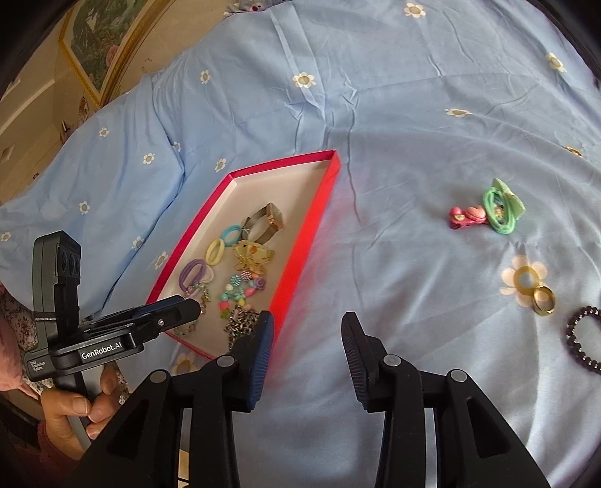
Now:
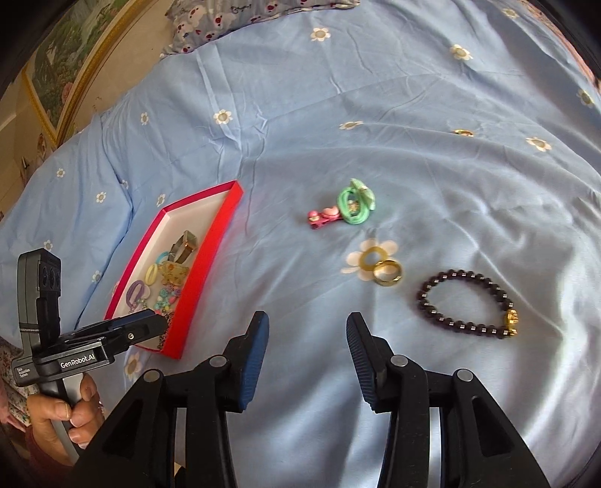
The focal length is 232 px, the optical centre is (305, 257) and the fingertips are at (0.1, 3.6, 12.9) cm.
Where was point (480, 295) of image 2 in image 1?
out of view
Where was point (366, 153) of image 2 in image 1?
[496, 150]
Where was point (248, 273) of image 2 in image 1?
[374, 274]
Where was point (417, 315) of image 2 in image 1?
[567, 352]
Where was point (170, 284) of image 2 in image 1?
[247, 270]
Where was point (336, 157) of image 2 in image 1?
[461, 146]
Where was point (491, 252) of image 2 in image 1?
out of view
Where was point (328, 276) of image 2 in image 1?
[489, 296]
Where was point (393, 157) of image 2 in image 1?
[524, 162]
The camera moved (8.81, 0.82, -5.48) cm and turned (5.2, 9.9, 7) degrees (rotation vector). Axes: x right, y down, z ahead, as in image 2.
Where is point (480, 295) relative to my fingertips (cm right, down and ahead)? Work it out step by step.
In image 1: out of view, so can't triangulate
Depth by eye ≈ 12.7 cm
Right of the camera ≈ 12.3 cm
Down from the camera ≈ 2.6 cm
Offset = (right, down, depth) − fingertips = (12.3, 2.6, 12.7) − (0.1, 3.6, 12.9) = (12.2, -1.0, -0.2) cm
Between the fingers? no
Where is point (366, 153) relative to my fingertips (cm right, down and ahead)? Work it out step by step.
In image 1: (496, 150)
Lens distortion: too large to triangulate
Depth by eye ≈ 27.9 cm
Right of the camera ≈ 8.2 cm
Down from the camera ≈ -13.9 cm
Offset = (right, down, depth) − fingertips = (8.2, -13.9, 27.9) − (0.1, 3.6, 12.9) = (8.1, -17.5, 15.0) cm
Between the fingers? no
